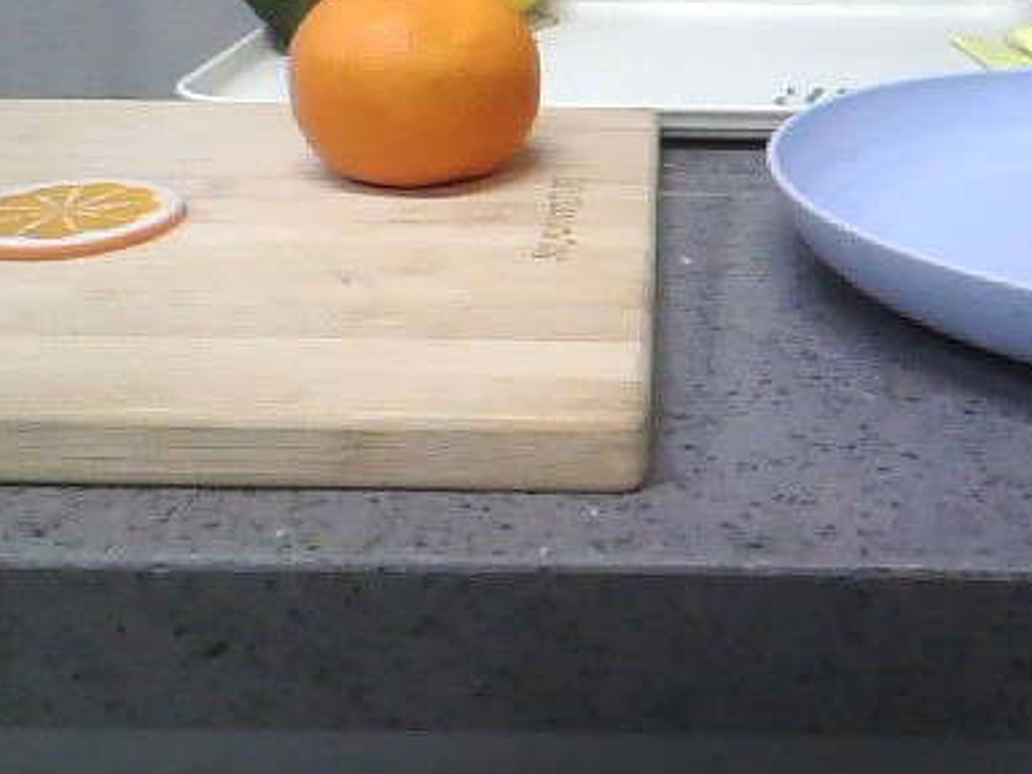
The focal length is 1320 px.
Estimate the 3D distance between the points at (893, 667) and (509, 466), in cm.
8.3
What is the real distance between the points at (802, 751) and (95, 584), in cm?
14.7
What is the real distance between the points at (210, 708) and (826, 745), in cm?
12.6
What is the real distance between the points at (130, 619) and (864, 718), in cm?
14.0
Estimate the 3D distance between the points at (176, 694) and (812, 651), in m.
0.122
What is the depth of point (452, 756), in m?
0.284
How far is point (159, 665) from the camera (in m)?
0.252
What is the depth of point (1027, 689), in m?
0.251
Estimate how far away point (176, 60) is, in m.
0.870
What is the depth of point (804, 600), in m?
0.244
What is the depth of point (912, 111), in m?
0.445
